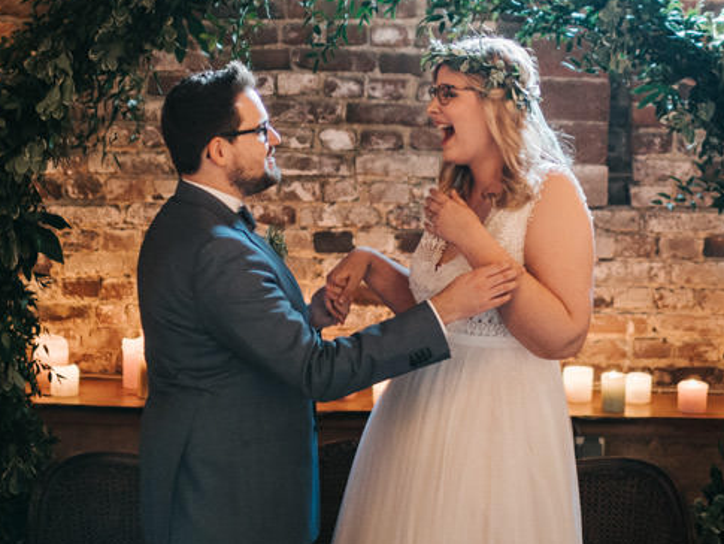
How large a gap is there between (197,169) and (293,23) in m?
1.48

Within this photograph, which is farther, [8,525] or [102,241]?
[102,241]

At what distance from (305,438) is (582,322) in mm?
674

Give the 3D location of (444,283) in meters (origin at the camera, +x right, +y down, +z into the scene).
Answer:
(0.19, 0.03, 3.02)

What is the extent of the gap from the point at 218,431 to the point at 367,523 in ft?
1.63

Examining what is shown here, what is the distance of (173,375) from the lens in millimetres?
2749

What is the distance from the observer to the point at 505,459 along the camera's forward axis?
289 centimetres

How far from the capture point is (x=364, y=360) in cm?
268

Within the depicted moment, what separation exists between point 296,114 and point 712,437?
5.41ft

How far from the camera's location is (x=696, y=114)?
329cm

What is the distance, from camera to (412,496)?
9.62ft

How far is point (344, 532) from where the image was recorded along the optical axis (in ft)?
10.1

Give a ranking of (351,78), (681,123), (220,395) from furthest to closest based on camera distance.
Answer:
(351,78) > (681,123) > (220,395)

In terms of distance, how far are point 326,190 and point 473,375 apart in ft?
4.66

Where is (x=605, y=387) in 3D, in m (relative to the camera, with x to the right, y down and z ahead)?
(0.73, 0.35, 3.87)

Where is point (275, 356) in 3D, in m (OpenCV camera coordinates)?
(-0.18, 0.17, 2.64)

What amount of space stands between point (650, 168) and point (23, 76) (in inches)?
78.8

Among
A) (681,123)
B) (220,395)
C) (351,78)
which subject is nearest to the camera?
(220,395)

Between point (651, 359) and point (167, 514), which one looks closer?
point (167, 514)

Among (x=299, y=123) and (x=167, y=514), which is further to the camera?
(x=299, y=123)

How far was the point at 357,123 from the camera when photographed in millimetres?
4180

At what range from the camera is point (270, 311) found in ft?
8.67

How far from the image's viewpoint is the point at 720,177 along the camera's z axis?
3409 mm
